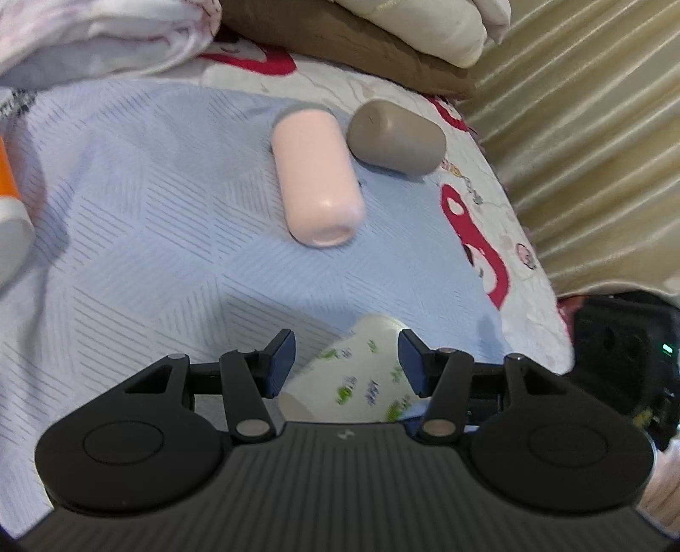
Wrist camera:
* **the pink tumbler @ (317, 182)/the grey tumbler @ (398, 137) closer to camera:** pink tumbler
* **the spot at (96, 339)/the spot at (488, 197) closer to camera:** spot at (96, 339)
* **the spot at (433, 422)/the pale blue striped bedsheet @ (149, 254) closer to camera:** spot at (433, 422)
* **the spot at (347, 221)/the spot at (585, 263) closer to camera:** spot at (347, 221)
